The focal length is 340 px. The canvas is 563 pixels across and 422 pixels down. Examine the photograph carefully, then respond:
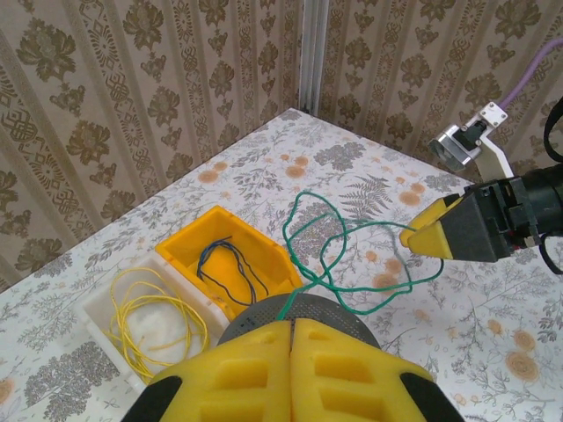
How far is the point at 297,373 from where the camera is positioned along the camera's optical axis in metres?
0.066

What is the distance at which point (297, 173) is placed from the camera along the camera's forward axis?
0.724 m

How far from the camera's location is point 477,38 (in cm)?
62.8

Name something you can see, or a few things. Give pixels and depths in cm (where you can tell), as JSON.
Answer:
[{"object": "orange plastic bin", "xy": [186, 247], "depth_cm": 51.7}, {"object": "dark blue cable", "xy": [233, 268]}, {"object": "thin green cable", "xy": [371, 222]}, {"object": "white tray", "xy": [92, 303], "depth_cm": 42.3}, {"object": "pale yellow cable", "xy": [153, 299]}]

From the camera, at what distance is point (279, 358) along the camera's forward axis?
71 millimetres

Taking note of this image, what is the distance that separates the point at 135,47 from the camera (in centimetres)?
50.6

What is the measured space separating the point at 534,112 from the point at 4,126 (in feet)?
2.780

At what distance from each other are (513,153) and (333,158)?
1.206ft

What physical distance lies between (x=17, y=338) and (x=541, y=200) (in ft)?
2.070

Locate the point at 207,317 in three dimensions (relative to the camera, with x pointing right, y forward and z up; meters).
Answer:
(-0.097, 0.429, -0.133)

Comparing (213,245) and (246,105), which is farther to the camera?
(246,105)

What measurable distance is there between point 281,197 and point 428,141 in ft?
1.288

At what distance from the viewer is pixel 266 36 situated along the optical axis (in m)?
0.718

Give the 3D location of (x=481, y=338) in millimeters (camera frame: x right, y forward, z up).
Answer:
(279, 480, -180)

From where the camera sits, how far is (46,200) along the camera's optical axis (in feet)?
1.654

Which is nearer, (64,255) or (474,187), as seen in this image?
(474,187)

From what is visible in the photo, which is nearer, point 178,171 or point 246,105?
point 178,171

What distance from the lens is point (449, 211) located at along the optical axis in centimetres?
28.7
